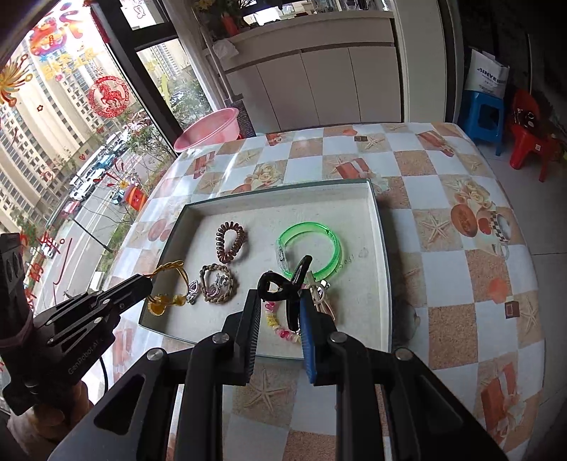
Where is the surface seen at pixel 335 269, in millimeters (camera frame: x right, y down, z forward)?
(63, 30, 234)

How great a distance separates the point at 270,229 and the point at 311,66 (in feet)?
4.14

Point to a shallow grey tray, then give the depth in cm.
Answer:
(385, 270), 18.9 cm

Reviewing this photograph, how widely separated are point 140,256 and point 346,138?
1.481ft

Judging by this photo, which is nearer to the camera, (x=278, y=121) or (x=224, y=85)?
(x=224, y=85)

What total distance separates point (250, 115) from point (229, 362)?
5.290 feet

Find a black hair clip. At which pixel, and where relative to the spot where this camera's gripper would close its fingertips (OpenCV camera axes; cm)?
[284, 284], offset (0.2, -1.3, -0.9)

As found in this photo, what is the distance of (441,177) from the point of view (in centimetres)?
25.3

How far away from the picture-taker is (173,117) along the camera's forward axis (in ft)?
3.29

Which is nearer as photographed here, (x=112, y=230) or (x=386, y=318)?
(x=386, y=318)

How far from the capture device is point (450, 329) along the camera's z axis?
0.508ft

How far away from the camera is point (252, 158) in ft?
1.39

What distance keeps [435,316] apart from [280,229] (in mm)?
218

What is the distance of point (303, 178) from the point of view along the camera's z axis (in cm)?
34.0

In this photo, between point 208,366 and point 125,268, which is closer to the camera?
point 208,366

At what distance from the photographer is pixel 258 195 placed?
0.31 metres

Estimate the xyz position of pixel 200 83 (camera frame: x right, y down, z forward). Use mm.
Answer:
(-541, -1106, 1151)

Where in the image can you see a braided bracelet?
(217, 284)

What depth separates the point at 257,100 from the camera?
4.113 ft

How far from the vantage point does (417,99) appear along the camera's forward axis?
34.29 inches
